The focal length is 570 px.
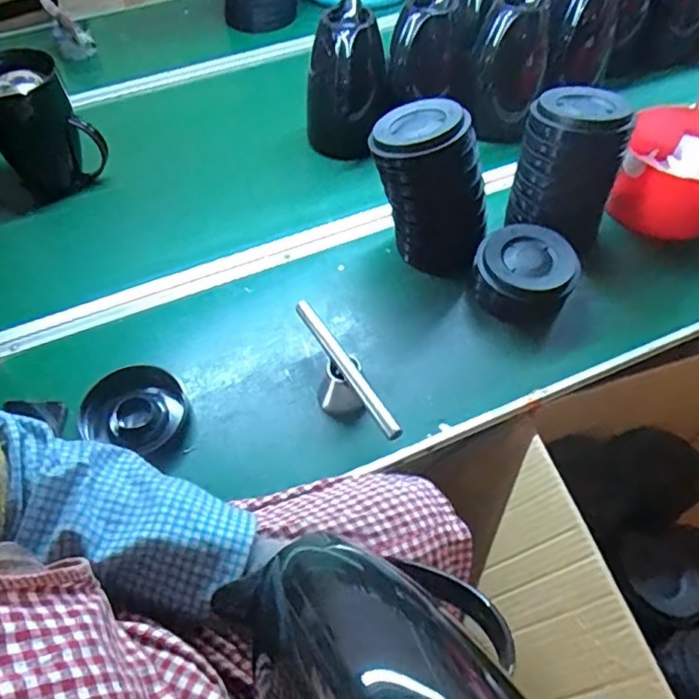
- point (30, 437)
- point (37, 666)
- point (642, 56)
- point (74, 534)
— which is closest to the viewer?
point (37, 666)

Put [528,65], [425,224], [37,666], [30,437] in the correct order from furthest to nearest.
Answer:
[528,65] > [425,224] > [30,437] > [37,666]

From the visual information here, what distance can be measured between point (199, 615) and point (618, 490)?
66.0cm

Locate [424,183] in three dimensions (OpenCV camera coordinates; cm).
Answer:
(9.3, -20.8, 72.8)

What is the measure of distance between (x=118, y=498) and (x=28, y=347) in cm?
41.9

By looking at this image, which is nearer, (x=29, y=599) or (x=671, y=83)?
(x=29, y=599)

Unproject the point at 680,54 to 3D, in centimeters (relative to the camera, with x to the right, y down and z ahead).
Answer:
(62.6, -56.0, 113.6)

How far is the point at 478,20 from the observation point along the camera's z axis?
91.1cm

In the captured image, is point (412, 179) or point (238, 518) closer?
point (238, 518)

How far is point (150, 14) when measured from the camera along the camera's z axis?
1.219 meters

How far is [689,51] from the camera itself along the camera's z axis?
113.7cm

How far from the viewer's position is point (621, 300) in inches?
31.48

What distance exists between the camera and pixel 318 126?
956 mm

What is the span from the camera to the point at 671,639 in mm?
735

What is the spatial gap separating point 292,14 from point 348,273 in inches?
31.49

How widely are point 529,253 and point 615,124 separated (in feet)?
0.582

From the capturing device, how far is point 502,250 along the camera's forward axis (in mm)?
743

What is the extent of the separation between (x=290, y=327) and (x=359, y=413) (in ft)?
0.496

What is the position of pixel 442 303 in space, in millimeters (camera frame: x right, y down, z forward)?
(122, -61, 776)

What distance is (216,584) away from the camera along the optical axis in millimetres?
362

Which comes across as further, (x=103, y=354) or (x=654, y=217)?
(x=654, y=217)

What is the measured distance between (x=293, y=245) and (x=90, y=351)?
12.28 inches

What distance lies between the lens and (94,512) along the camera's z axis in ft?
1.213
